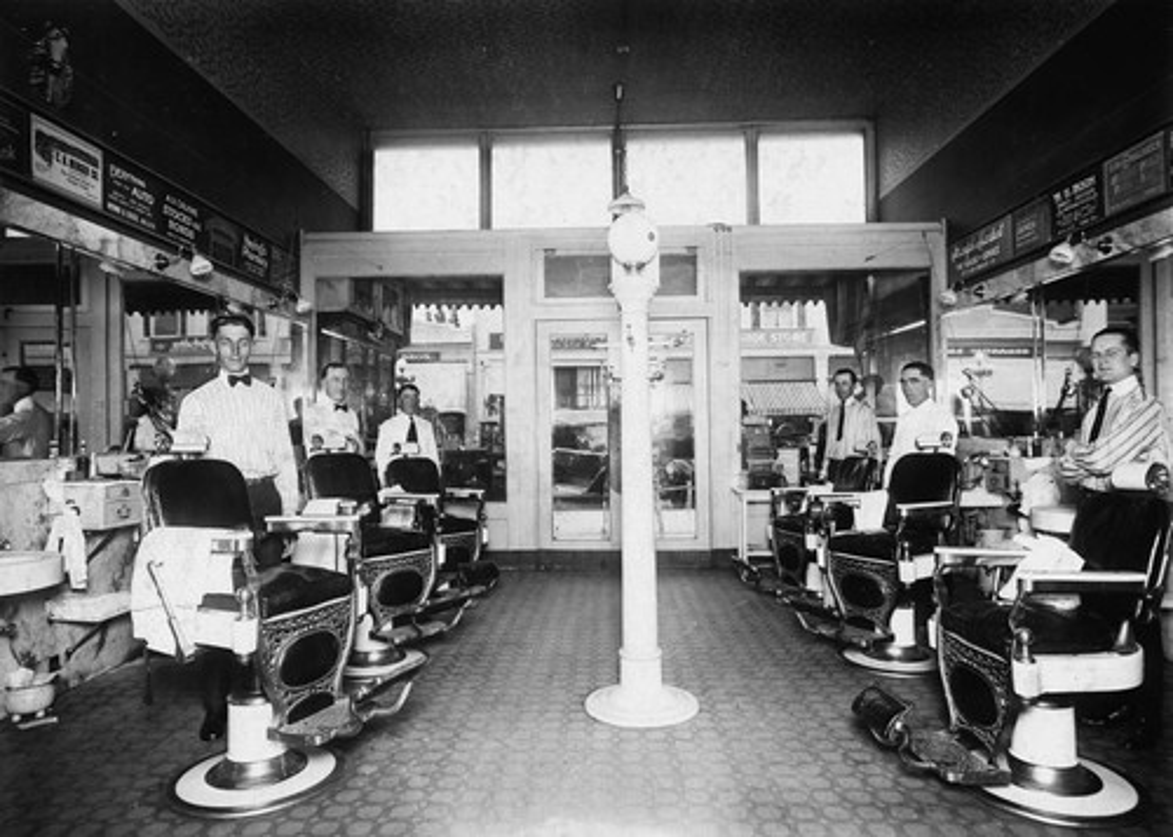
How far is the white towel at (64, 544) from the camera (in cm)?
317.4
